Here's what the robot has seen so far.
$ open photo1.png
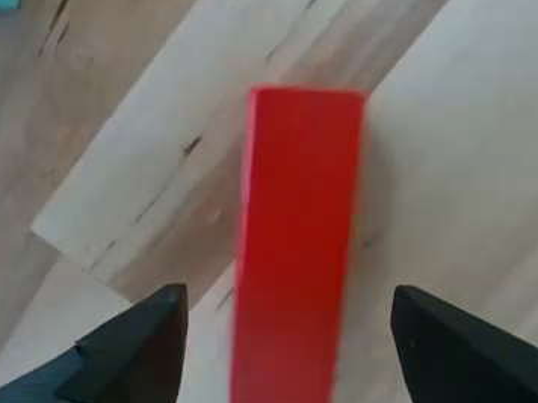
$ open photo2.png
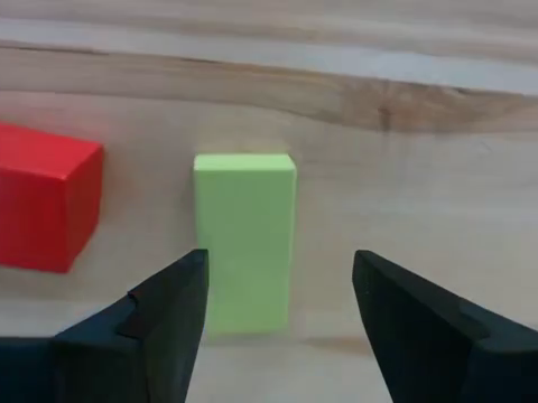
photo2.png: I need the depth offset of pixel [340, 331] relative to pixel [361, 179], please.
2.7 cm
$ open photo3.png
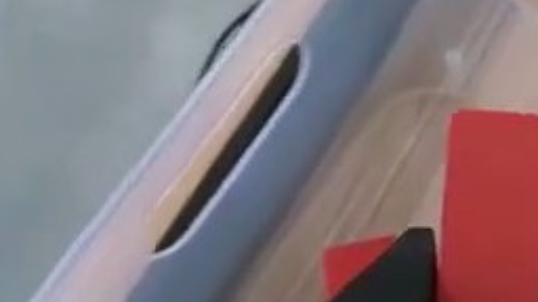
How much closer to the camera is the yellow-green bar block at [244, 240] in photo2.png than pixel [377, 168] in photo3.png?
10.2 cm
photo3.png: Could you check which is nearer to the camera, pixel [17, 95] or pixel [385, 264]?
pixel [385, 264]
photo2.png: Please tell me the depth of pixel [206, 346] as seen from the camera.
14.6 cm
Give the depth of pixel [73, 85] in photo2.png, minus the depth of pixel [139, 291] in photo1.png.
-2.1 cm
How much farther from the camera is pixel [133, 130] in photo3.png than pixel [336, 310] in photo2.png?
111.2 cm
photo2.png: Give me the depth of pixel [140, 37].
9.8 cm
